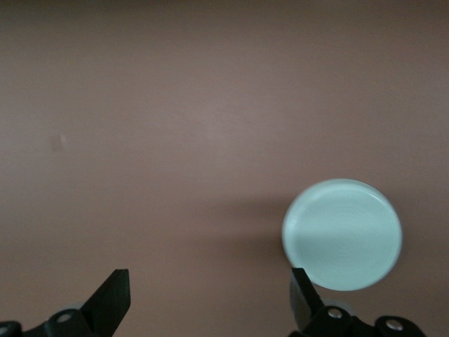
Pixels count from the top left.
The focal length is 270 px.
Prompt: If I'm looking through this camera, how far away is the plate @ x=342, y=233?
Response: 40 centimetres

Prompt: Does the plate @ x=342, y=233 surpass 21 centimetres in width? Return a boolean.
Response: false

